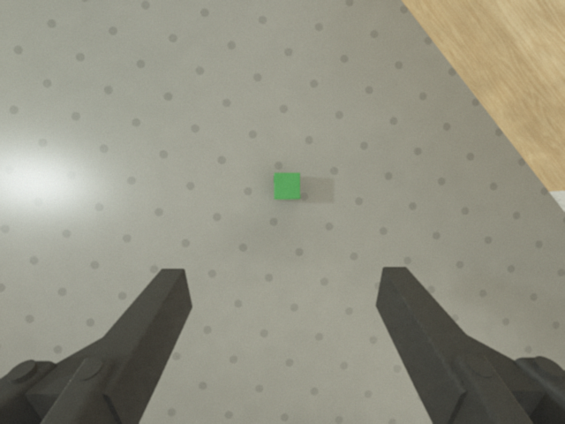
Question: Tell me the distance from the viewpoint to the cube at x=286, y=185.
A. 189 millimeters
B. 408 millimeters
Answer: A. 189 millimeters

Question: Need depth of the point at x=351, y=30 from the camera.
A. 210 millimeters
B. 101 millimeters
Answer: A. 210 millimeters

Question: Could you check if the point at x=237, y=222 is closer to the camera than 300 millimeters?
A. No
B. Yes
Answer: B. Yes

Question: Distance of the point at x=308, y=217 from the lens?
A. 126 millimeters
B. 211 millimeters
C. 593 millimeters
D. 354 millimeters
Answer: B. 211 millimeters

